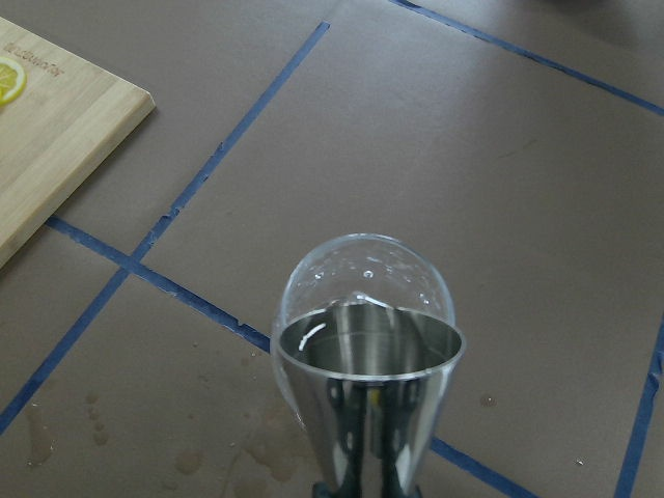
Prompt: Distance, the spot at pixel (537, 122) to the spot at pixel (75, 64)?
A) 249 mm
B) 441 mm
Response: B

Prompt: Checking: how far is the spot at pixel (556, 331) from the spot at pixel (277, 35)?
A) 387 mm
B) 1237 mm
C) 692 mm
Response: A

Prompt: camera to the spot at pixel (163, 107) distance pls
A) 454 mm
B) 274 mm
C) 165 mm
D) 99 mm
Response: A

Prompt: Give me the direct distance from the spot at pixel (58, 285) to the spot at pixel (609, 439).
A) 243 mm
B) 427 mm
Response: B

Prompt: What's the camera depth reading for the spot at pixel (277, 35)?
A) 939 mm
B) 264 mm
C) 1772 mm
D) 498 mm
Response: D

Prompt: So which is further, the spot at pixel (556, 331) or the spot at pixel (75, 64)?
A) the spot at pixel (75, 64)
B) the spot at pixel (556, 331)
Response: A

